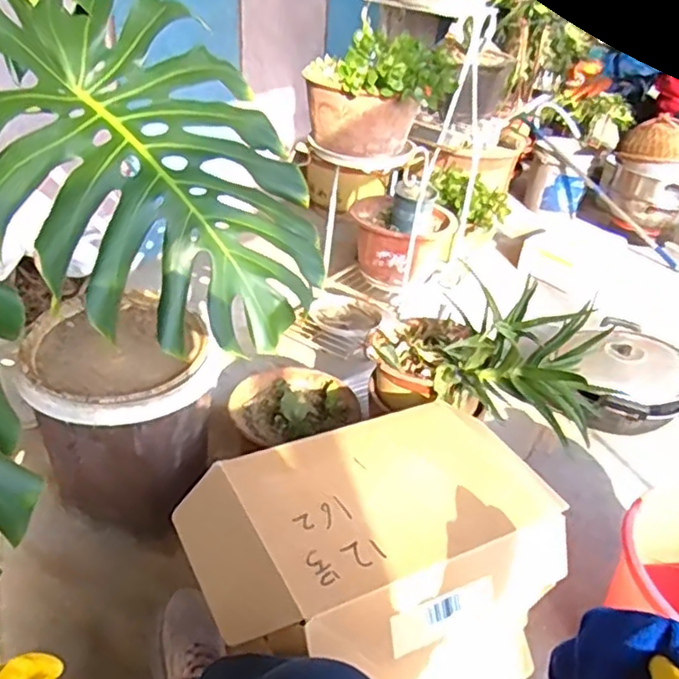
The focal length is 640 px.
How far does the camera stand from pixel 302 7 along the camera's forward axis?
2.056m

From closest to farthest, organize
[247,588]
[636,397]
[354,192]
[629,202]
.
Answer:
[247,588] → [636,397] → [354,192] → [629,202]

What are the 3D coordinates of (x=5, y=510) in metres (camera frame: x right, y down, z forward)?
(-0.296, 0.151, 0.570)

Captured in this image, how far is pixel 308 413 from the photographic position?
1132mm

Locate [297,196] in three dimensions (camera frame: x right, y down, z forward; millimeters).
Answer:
(-57, -193, 873)

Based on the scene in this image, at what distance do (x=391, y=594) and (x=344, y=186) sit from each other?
157.9cm

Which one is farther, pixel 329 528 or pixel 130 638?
pixel 130 638

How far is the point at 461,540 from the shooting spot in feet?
2.391

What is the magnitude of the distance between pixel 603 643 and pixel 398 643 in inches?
9.47

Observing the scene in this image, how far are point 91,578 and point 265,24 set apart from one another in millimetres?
1647

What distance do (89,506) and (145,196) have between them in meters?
0.624

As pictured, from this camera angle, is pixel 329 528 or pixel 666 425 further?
pixel 666 425

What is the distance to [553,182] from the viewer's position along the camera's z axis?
8.049 ft

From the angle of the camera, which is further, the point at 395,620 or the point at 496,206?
the point at 496,206

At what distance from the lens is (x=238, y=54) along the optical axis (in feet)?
6.277

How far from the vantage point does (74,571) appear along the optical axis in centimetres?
101.7

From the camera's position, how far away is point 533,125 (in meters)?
2.521

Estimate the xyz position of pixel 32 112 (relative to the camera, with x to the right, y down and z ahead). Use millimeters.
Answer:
(-308, -228, 647)

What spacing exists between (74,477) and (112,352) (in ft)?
0.794

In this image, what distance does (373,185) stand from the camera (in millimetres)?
2205

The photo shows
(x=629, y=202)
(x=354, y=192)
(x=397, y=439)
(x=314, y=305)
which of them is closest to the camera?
(x=397, y=439)

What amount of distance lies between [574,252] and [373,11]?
1.075m

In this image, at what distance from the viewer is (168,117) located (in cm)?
75.1
